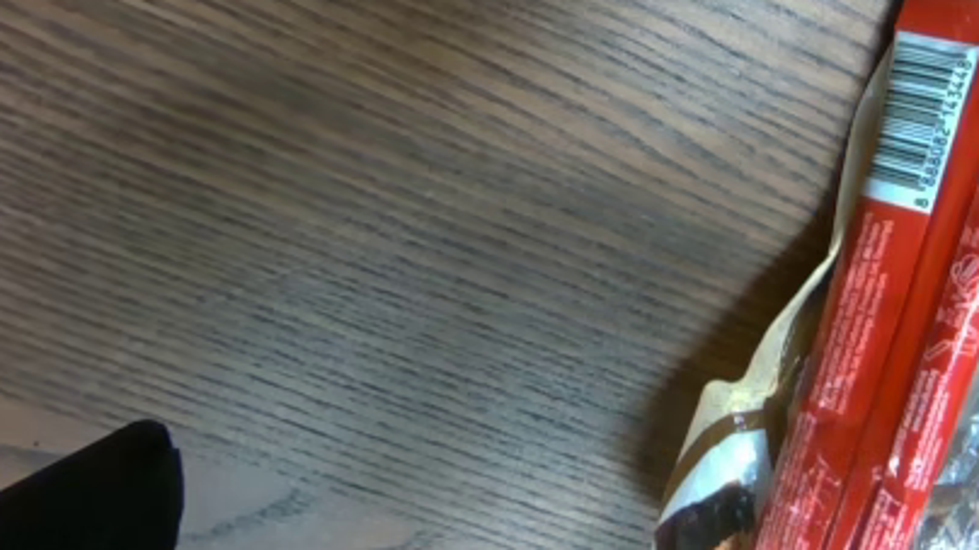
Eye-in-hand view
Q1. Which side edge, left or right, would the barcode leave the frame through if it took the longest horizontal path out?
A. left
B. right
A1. A

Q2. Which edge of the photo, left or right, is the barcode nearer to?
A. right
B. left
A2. A

